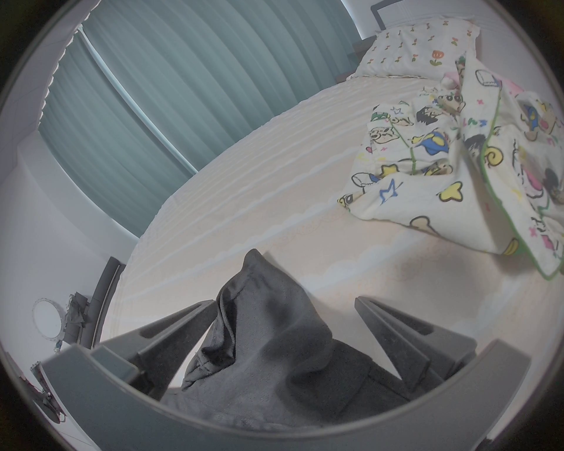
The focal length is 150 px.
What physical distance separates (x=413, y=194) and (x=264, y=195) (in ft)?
0.66

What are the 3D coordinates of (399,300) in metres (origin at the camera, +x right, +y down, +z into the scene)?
(0.076, 0.048, 0.077)

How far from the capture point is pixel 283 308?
0.11m

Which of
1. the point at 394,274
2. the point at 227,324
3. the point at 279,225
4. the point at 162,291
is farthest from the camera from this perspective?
the point at 162,291

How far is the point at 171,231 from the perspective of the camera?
0.42 metres

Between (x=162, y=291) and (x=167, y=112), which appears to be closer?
(x=162, y=291)

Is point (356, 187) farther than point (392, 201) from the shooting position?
Yes

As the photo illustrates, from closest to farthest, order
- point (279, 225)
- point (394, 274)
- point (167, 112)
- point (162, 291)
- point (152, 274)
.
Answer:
point (394, 274), point (279, 225), point (162, 291), point (152, 274), point (167, 112)

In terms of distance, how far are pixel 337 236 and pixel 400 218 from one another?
0.05 metres

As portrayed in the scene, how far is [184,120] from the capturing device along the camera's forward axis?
93.8 centimetres

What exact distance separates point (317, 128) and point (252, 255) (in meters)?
0.34

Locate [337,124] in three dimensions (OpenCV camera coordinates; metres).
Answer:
(0.122, -0.218, 0.280)

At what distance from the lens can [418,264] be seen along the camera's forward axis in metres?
0.08

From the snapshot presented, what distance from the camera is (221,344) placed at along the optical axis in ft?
0.35

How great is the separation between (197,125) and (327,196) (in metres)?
1.34

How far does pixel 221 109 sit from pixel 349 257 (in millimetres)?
1337

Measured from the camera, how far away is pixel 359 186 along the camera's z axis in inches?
5.24

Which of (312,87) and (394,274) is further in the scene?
(312,87)

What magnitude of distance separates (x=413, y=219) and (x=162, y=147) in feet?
5.38

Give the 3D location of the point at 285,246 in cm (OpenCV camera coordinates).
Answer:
(0.5, 2.1, 15.6)

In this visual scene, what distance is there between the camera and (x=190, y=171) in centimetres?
125.0

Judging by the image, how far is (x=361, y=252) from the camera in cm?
11.1

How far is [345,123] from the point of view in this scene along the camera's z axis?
26.8 centimetres
